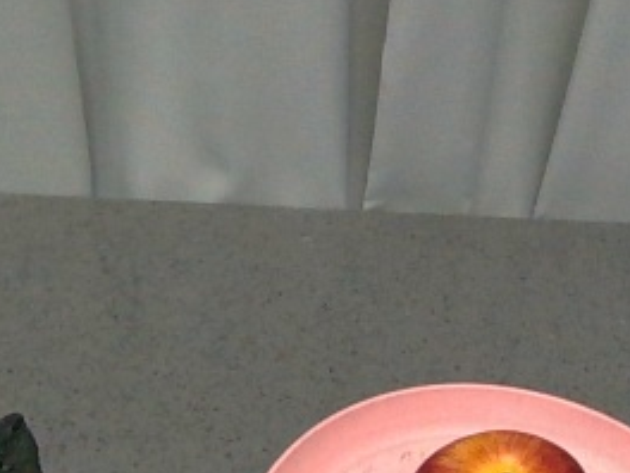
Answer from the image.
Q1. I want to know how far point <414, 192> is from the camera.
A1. About 70.6cm.

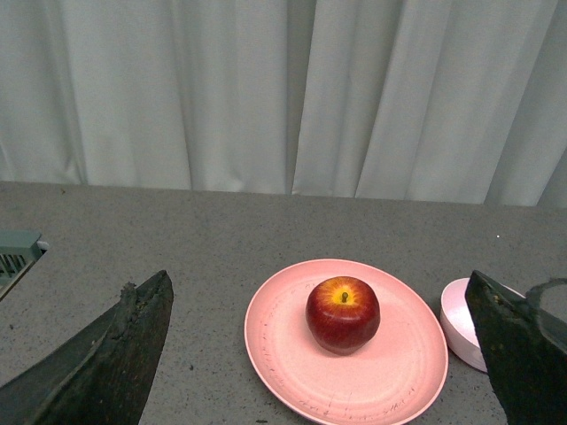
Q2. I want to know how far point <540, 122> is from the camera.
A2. About 63.9cm.

